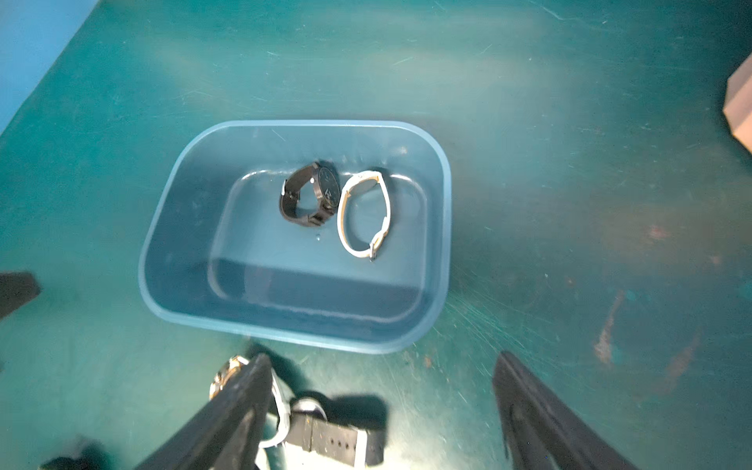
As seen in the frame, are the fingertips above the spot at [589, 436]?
yes

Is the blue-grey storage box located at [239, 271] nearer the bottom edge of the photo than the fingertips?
no

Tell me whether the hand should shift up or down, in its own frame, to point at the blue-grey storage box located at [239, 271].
down

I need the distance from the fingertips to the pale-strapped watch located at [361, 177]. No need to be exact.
0.18 meters

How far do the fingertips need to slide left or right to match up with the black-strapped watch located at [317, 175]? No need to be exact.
0.05 meters to the left

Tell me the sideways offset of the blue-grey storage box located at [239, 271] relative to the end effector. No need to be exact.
0.14 meters to the left

